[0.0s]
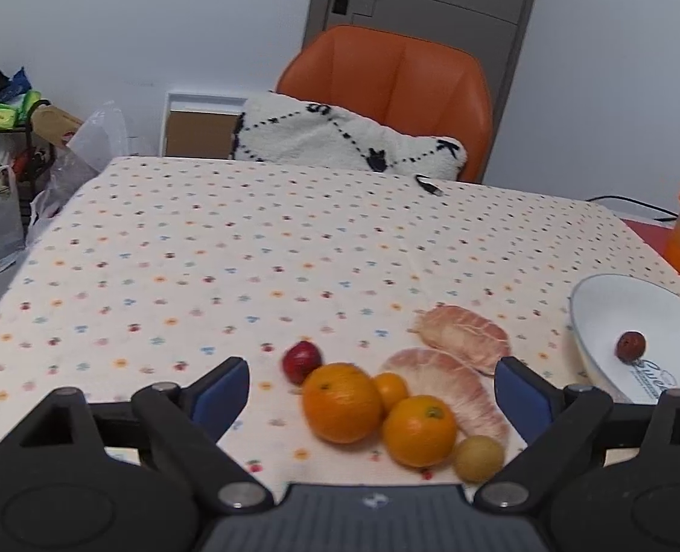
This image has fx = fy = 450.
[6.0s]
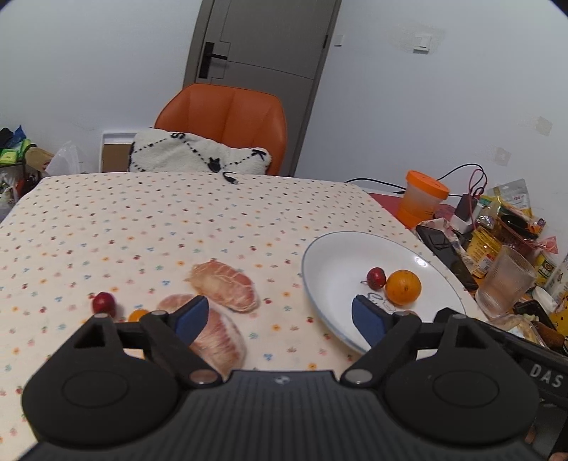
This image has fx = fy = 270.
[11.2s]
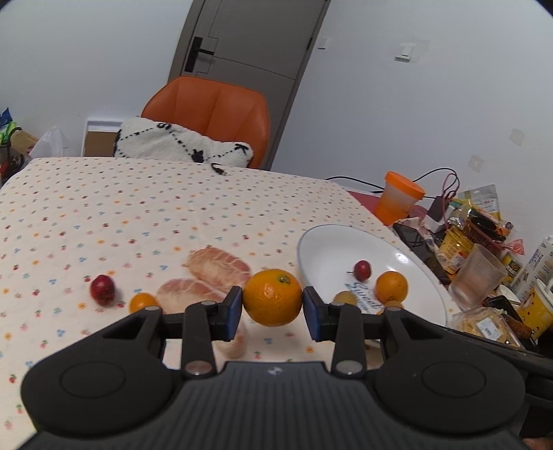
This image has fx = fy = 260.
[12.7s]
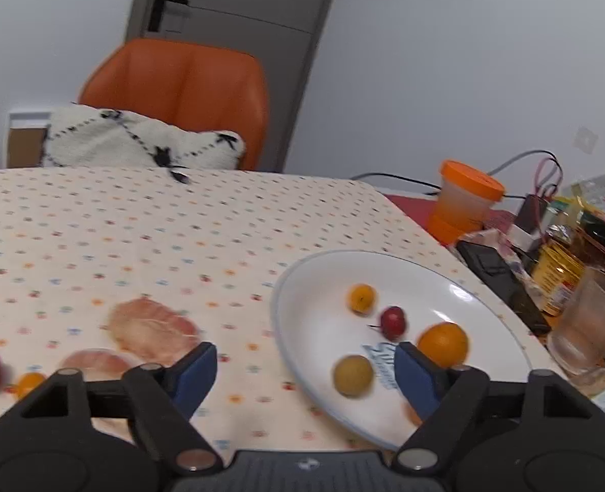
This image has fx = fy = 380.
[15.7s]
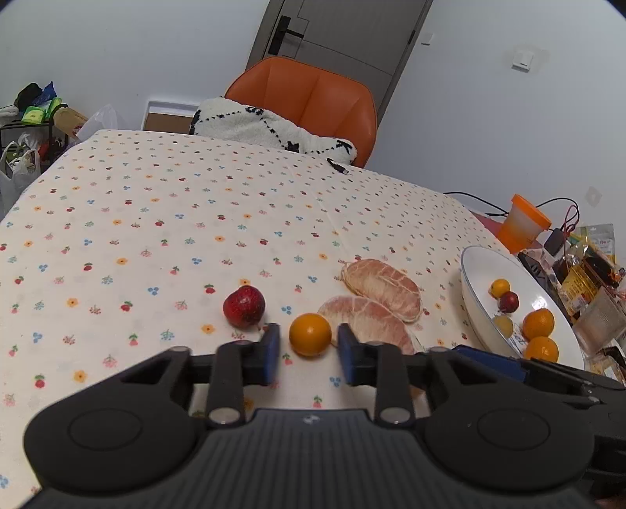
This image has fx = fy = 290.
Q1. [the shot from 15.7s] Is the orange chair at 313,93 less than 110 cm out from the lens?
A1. yes

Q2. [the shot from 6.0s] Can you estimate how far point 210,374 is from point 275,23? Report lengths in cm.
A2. 183.3

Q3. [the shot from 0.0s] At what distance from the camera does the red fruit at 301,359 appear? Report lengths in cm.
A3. 25.2

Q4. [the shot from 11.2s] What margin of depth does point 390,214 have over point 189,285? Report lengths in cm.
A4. 32.5

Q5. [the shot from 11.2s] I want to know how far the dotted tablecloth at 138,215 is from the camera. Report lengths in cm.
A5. 29.6

